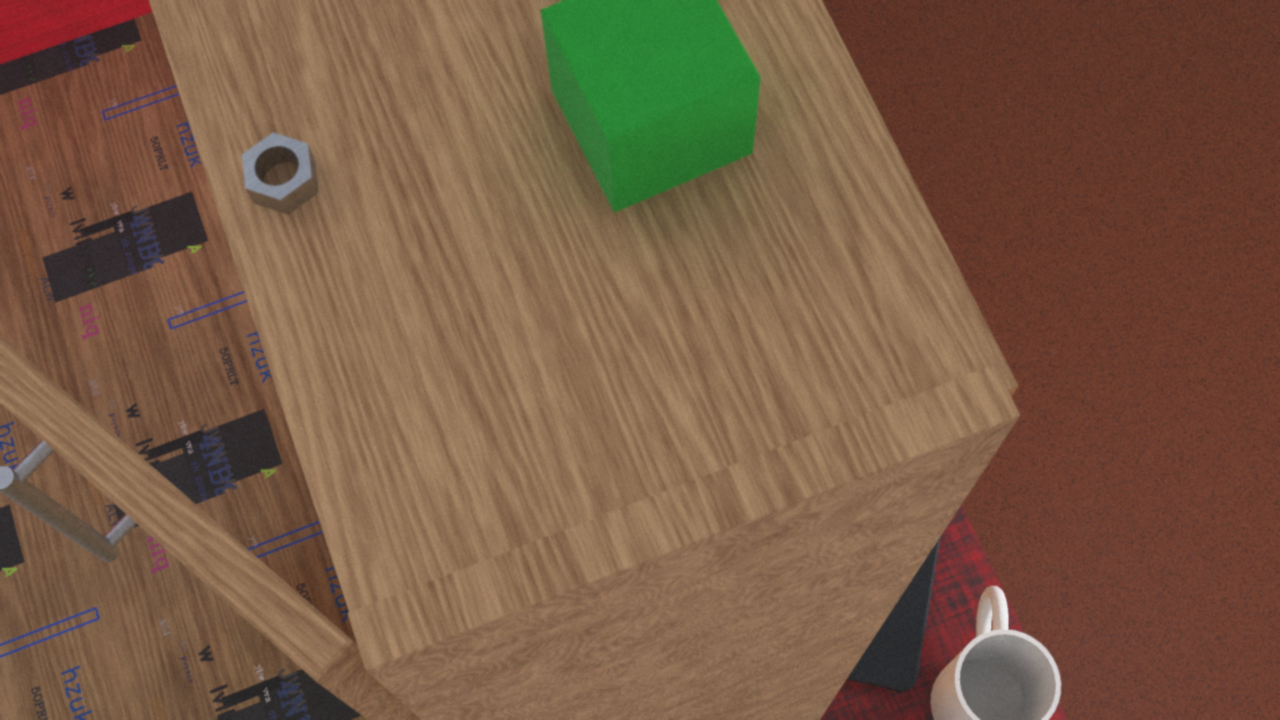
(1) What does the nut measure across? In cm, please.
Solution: 2.2 cm
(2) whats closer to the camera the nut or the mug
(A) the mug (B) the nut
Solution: B
